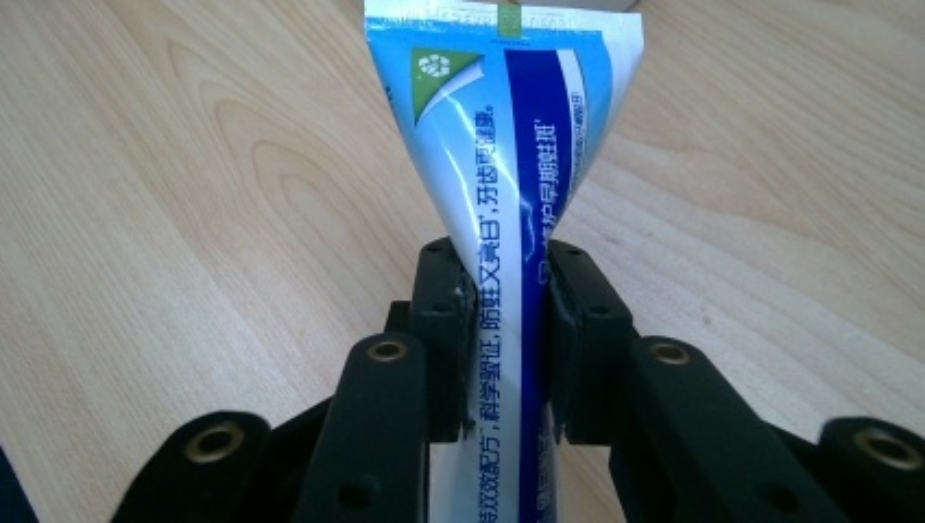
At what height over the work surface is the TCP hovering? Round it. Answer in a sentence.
The fingertips are 6 centimetres off the work surface.
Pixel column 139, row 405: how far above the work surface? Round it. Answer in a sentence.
Measured up from the work surface, pixel column 139, row 405 is at 0 centimetres.
